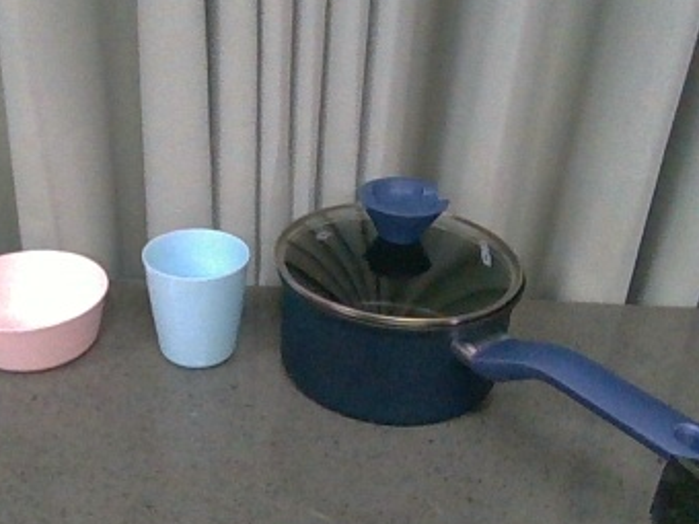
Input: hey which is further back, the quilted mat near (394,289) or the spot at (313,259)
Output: I can't find the quilted mat in this picture.
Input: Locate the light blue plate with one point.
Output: No light blue plate in view, so I can't say.
